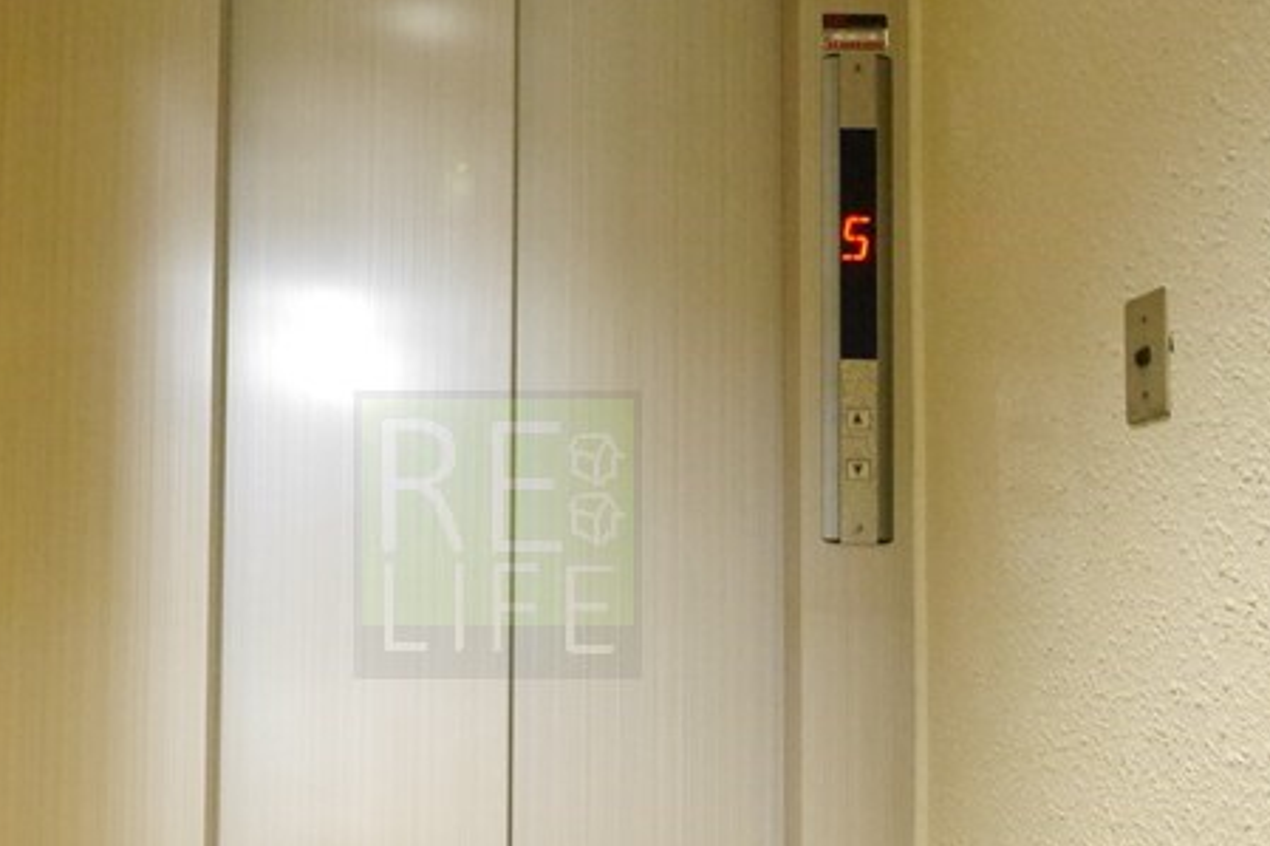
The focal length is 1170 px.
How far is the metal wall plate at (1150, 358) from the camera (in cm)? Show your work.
Edge pixels: (1146, 291), (1145, 428)
True size ≈ 12.8 cm
Size in the image = sqrt((1146 - 1145)^2 + (428 - 291)^2) = 137 px
Distance from the camera = focal length * true size / size in the image = 1170 * 12.8 / 137 = 109.3 cm
